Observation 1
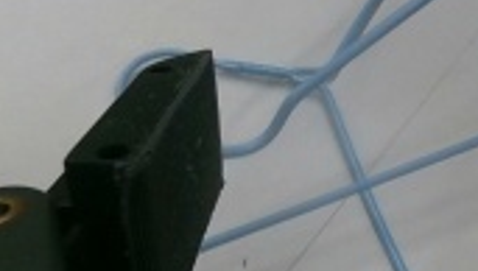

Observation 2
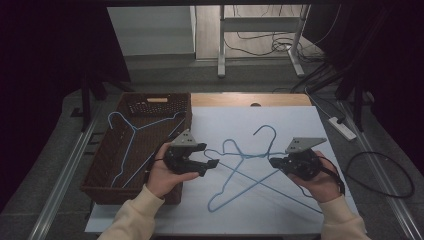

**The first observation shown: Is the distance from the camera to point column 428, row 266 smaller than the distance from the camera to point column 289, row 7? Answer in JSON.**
{"value": true}

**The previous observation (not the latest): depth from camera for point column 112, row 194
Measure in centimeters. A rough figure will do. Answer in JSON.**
{"value_cm": 8}

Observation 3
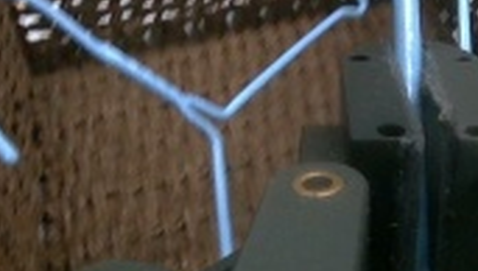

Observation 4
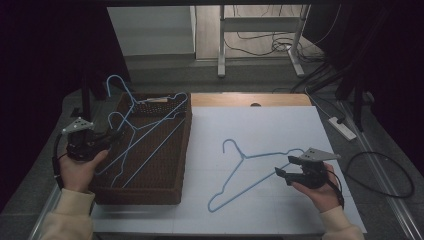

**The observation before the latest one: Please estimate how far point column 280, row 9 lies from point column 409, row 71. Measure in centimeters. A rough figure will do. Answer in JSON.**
{"value_cm": 29}

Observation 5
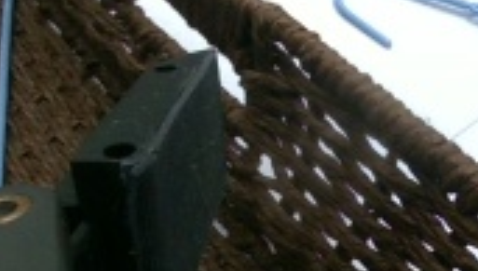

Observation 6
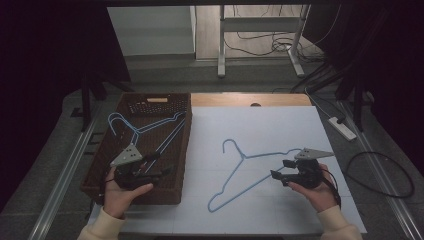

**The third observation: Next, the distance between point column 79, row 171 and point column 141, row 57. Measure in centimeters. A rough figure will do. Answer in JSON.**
{"value_cm": 8}

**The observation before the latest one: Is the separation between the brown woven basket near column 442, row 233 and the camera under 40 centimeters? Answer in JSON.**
{"value": true}

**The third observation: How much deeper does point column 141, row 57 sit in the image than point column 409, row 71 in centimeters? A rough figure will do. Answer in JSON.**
{"value_cm": 26}

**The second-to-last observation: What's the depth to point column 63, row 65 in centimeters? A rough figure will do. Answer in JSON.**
{"value_cm": 32}

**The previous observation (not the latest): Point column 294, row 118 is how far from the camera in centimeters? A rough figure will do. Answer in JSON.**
{"value_cm": 18}

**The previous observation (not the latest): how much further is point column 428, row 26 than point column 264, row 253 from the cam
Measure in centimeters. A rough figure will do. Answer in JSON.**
{"value_cm": 11}

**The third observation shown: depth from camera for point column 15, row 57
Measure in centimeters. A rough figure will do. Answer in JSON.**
{"value_cm": 32}

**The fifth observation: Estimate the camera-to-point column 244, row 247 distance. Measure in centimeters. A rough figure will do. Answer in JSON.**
{"value_cm": 25}

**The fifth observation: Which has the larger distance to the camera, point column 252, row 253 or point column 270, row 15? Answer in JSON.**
{"value": "point column 252, row 253"}

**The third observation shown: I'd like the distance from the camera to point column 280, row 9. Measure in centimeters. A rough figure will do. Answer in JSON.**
{"value_cm": 39}

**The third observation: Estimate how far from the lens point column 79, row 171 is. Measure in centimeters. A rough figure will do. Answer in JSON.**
{"value_cm": 32}

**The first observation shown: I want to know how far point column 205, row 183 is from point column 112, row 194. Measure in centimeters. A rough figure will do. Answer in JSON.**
{"value_cm": 3}

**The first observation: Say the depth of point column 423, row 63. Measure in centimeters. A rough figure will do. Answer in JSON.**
{"value_cm": 31}

